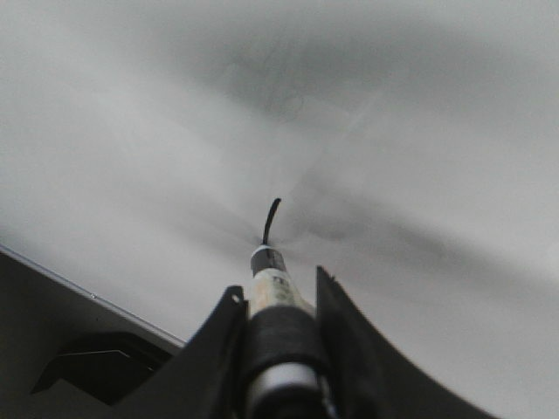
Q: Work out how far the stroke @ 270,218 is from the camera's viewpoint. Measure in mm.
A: approx. 204mm
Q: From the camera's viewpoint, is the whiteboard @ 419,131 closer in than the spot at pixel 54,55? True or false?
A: true
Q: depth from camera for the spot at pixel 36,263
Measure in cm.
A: approx. 42.6cm
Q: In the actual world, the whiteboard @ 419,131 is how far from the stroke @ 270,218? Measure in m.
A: approx. 0.088m
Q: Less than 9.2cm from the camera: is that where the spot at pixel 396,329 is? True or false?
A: false
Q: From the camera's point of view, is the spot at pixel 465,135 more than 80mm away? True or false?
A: true
